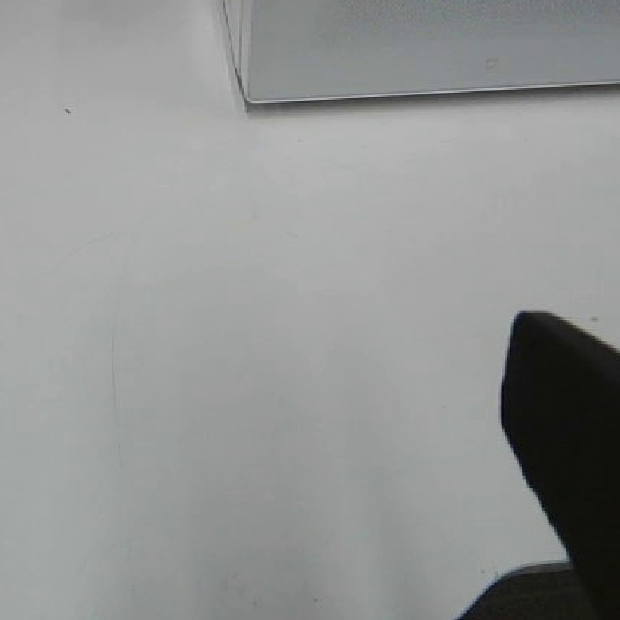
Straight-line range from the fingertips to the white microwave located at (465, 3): 43.3 cm.
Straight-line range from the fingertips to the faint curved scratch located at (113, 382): 28.9 cm.
